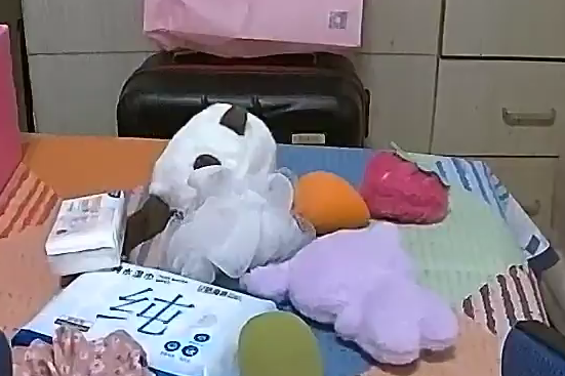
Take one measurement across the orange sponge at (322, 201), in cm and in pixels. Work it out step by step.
True size ≈ 4.4 cm
Edge pixels: (294, 207), (360, 195)
Apparent size = sqrt((360 - 294)^2 + (207 - 195)^2) = 67 px
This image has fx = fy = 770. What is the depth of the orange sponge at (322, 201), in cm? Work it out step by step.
Distance = focal length * true size / apparent size = 770 * 4.4 / 67 = 50.6 cm
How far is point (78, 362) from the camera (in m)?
0.329
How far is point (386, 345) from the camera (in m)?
0.365
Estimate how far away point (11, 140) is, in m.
0.561
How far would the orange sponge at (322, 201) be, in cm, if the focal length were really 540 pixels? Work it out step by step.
Distance = focal length * true size / apparent size = 540 * 4.4 / 67 = 35.5 cm
